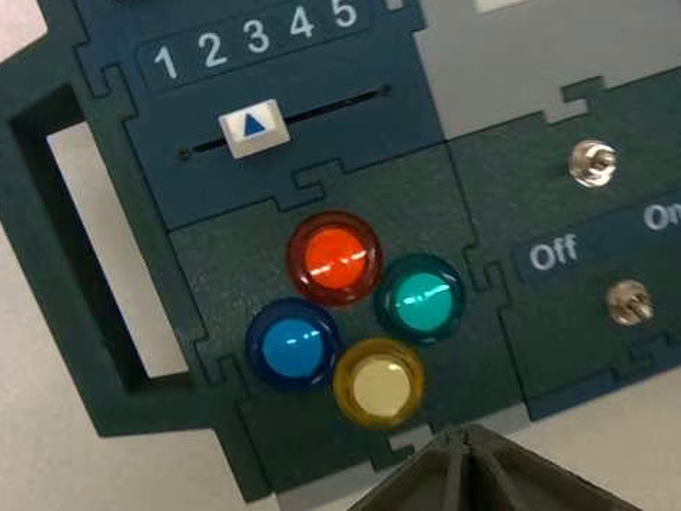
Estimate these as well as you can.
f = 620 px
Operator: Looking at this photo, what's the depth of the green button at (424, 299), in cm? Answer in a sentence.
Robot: From the viewpoint of this photo, the green button at (424, 299) is 21.4 centimetres away.
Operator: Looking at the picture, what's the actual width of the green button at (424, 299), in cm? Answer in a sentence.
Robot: The green button at (424, 299) is approximately 2.1 centimetres in width.
